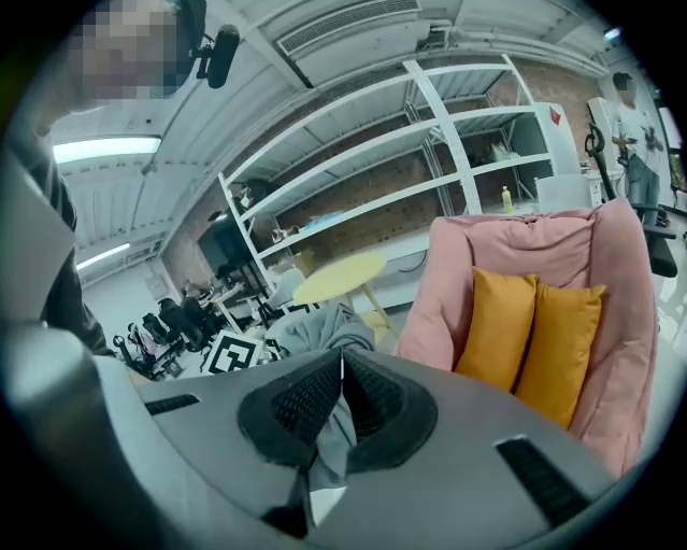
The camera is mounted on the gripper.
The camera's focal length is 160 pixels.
measured depth of the spot at pixel [230, 242]	6 feet.
measured depth of the spot at pixel [201, 282]	10 feet.
measured depth of the spot at pixel [483, 354]	1 foot.
measured depth of the spot at pixel [320, 221]	4 feet.
measured depth of the spot at pixel [273, 215]	6 feet.
measured depth of the spot at pixel [478, 375]	1 foot.
d(the spot at pixel [201, 282], the spot at pixel [230, 242])	7 feet.
Distance (the spot at pixel [447, 236], the spot at pixel [273, 215])	7 feet.
